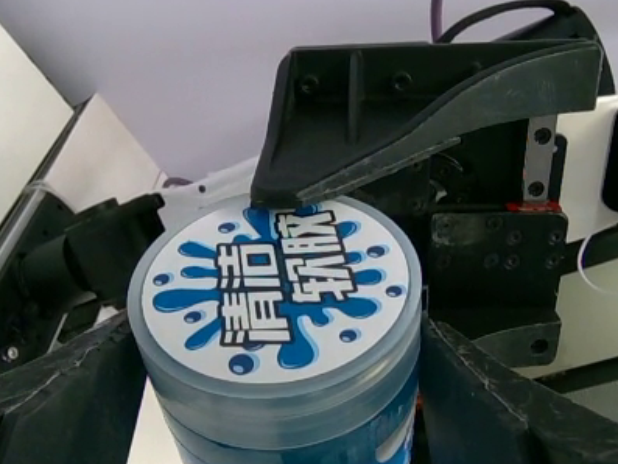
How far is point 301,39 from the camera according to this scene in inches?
27.57

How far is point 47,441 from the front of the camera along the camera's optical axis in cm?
8.9

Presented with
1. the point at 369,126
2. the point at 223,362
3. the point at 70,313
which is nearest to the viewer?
the point at 223,362

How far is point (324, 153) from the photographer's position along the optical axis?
0.528 ft

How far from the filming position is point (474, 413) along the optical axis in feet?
0.312

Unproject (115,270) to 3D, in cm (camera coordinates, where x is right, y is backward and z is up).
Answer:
(-15.3, -48.1, -3.0)

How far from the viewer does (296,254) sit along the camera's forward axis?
13.8 cm

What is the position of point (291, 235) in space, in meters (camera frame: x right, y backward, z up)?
(-0.004, -0.144, -0.001)

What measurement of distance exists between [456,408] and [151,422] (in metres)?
0.590

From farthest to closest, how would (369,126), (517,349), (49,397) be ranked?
(517,349) → (369,126) → (49,397)

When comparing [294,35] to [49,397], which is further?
[294,35]

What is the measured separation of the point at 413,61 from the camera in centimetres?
20.1

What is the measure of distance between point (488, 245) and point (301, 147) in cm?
10.0

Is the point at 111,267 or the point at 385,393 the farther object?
the point at 111,267

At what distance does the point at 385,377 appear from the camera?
0.391ft

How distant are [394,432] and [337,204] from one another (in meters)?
0.056

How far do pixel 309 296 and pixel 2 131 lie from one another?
0.565 metres

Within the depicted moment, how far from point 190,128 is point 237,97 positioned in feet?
0.254

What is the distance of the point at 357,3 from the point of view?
0.672m

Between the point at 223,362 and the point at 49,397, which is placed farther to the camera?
the point at 223,362

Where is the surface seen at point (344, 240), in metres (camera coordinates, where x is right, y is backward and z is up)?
(0.008, -0.141, -0.002)

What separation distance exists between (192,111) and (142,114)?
6.4 cm

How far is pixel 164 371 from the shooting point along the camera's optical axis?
0.117 m
